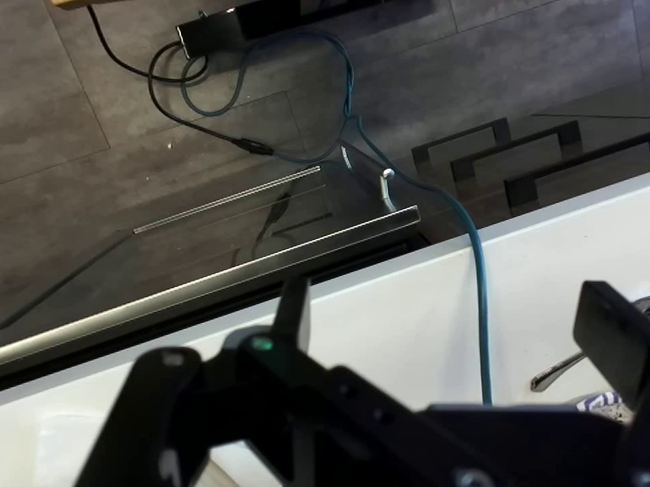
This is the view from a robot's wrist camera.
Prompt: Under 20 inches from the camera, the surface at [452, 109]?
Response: No.

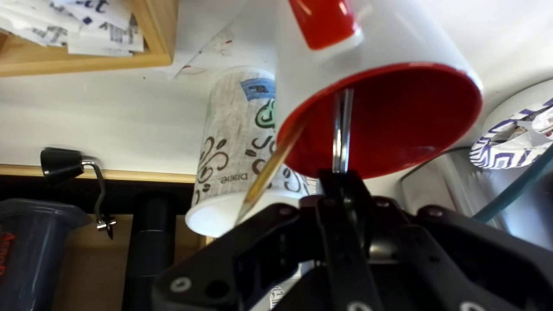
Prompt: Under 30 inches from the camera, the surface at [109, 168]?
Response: Yes.

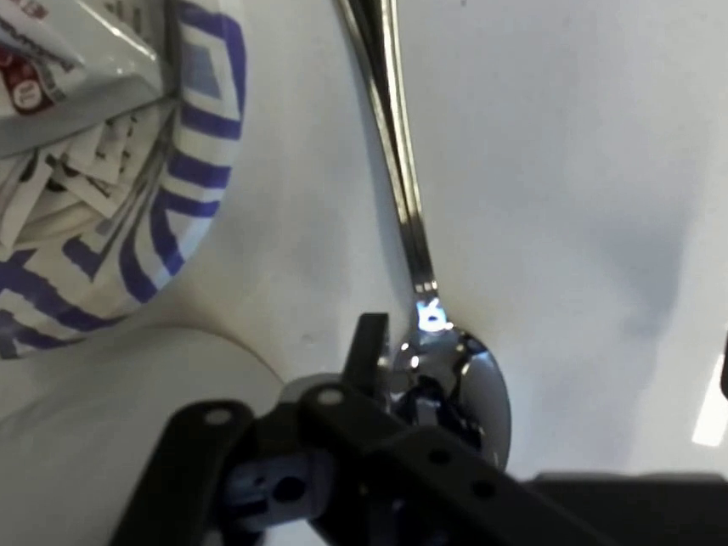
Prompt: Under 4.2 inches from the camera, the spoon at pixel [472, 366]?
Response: No.

